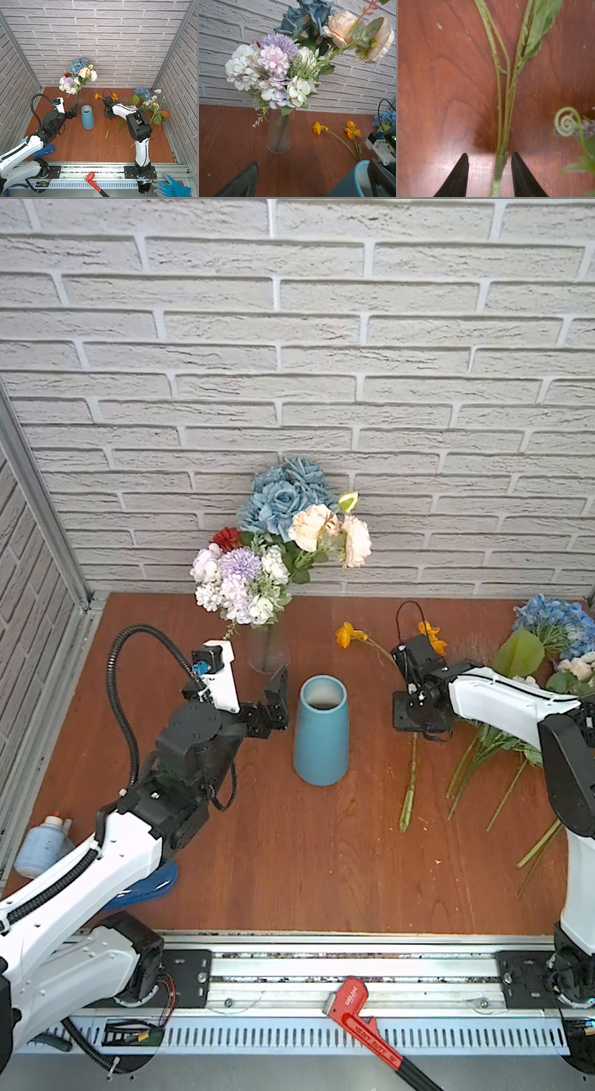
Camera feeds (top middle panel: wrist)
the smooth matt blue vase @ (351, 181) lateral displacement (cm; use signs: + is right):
5.0
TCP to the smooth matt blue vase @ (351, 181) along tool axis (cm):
2.3
